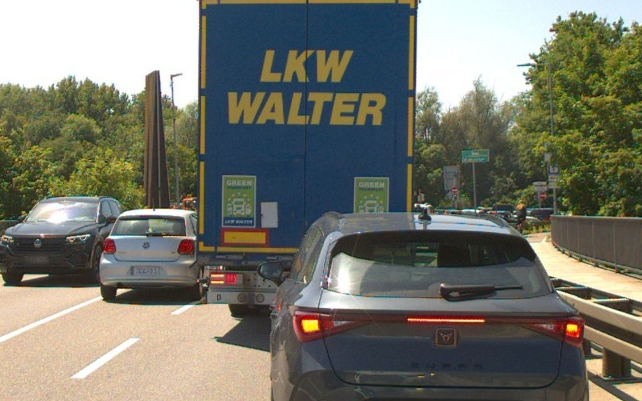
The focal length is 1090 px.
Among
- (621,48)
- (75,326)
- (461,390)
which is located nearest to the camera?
(461,390)

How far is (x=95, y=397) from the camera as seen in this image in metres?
8.56

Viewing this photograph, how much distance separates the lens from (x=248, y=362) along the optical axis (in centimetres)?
1061

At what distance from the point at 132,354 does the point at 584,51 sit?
59303 millimetres

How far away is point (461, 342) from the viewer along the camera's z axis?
5317mm

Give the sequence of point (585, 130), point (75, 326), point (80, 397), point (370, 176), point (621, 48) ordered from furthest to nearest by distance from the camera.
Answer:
point (621, 48) > point (585, 130) > point (75, 326) > point (370, 176) > point (80, 397)

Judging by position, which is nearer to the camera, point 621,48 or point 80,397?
point 80,397

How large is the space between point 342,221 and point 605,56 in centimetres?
5654

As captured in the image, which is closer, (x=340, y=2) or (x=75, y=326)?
(x=340, y=2)

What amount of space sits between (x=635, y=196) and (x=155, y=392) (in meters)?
38.2

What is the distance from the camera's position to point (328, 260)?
5949 mm

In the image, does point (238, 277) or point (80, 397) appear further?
point (238, 277)

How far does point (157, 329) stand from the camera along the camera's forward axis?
13.4 m

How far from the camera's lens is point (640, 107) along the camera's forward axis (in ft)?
165

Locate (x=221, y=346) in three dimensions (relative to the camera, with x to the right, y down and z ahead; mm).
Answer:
(-1096, 1534, 11935)

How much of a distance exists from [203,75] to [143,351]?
3.30m

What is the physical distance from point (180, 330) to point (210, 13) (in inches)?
147

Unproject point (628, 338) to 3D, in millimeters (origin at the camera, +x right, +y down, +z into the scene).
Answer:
(2136, 917, 7708)

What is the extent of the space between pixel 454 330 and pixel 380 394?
47 centimetres

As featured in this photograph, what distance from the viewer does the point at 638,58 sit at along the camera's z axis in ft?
171

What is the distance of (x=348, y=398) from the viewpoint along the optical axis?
210 inches

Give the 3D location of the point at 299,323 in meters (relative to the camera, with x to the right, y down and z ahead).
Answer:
(-0.11, 0.62, 5.72)

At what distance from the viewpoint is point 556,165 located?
57.1 m
